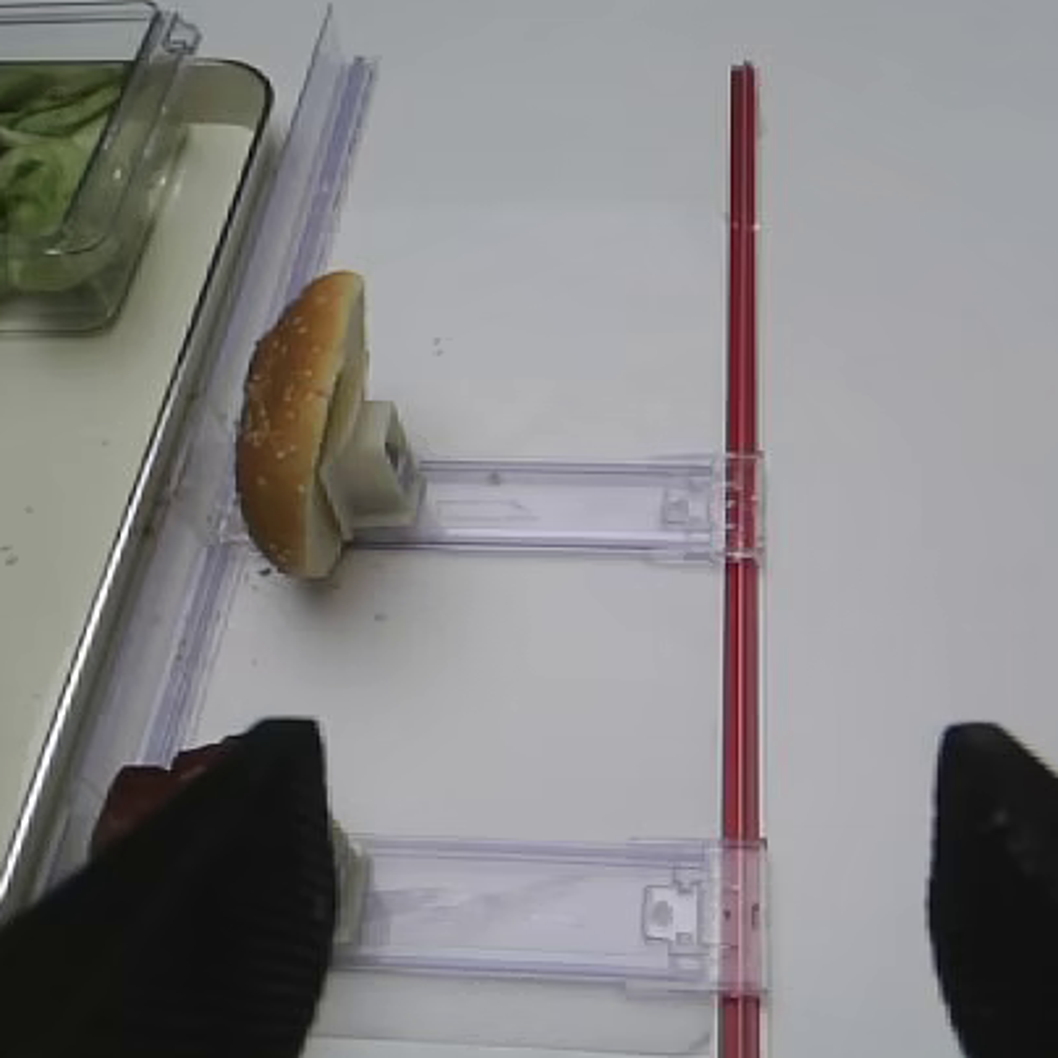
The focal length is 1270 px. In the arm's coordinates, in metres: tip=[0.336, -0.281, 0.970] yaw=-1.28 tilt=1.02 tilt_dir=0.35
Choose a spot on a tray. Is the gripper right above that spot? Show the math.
Tray: at (103, 556)
Where the gripper would land: below the image
Error right in the image ≈ -0.185 m
Error up in the image ≈ 0.173 m
Image right, in the arm's axes = (cos(yaw), sin(yaw)) = (cos(-1.28), sin(-1.28)) = (0.287, -0.958)
Image up, in the arm's axes = (-sin(yaw), cos(yaw)) = (0.958, 0.287)
Move = error right × image right + error up × image up = -0.185 × (0.287, -0.958) + 0.173 × (0.958, 0.287) = (0.113, 0.227) m
Target = tip + move = (0.336, -0.281) + (0.113, 0.227) = (0.449, -0.054) m
Distance to move = √(0.113² + 0.227²) = 0.254 m
Lined up (within 0.02 m)? 0.254 ≥ 0.02, so no
